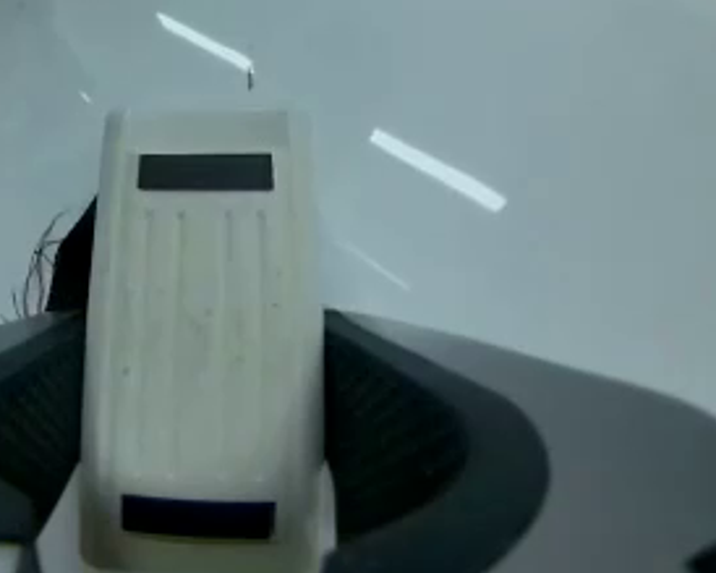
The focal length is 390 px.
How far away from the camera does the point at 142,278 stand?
3.09 inches

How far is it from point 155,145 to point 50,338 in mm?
50

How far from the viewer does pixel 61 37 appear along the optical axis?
10.8 centimetres

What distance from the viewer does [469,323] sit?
146 mm

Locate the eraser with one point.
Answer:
(197, 346)

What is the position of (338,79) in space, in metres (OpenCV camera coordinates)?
(-0.003, -0.072, 0.132)

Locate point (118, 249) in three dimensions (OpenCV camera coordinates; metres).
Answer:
(-0.051, -0.005, 0.077)

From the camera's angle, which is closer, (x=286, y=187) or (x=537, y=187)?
(x=286, y=187)

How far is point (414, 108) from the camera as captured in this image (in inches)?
5.40

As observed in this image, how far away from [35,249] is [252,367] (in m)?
0.086

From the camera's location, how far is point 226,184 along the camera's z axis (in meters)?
0.084

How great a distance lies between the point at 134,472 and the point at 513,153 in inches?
5.78

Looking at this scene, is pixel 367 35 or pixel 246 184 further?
pixel 367 35

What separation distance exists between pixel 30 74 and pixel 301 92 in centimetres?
11.4

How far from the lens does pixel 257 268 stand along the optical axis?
0.279 feet

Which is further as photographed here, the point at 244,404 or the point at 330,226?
the point at 330,226

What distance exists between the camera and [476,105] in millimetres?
143

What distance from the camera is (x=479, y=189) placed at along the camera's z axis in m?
0.139
